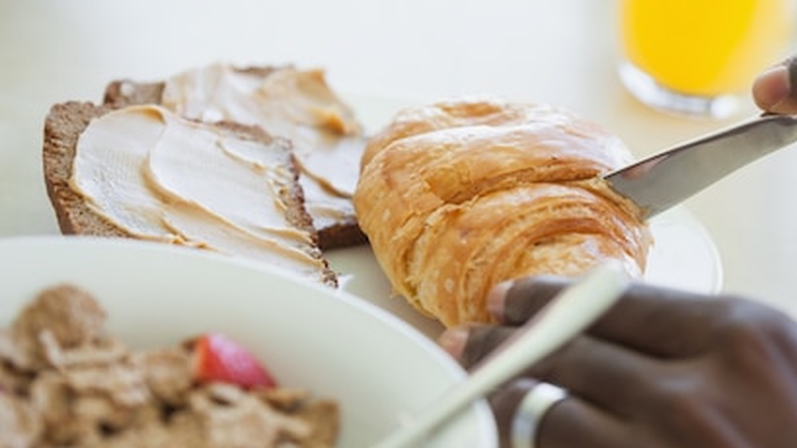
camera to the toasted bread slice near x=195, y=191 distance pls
That's 81.0 cm.

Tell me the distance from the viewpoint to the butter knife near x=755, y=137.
82.4 cm or so.

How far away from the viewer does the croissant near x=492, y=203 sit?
Close to 78.9 cm.

